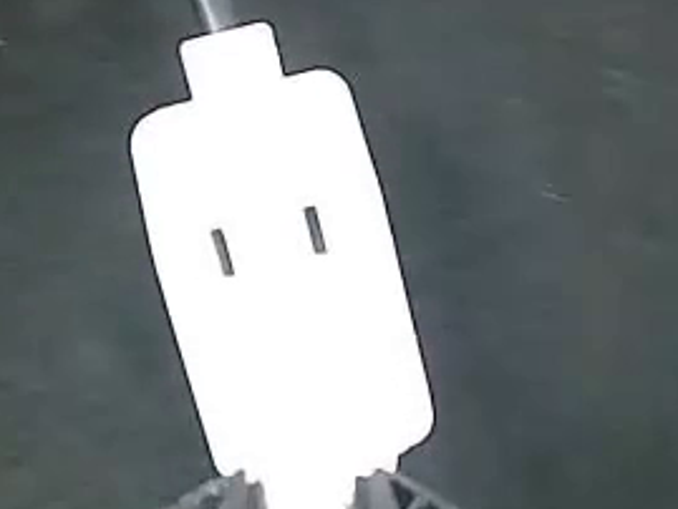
How far is pixel (41, 86) from me, looking through this camera?
Answer:
18.7cm
Work out how far pixel (177, 343) is from the camera's viewpoint.
Answer:
19.8cm
Pixel (293, 142) is how far from the outlet socket at (278, 273)?
Answer:
1.6cm
If you stretched a string from pixel (36, 76) straight to pixel (409, 137), how long would it be?
Answer:
6.2cm
How far off is the outlet socket at (278, 273) from whoever took this picture?
Answer:
14.1cm
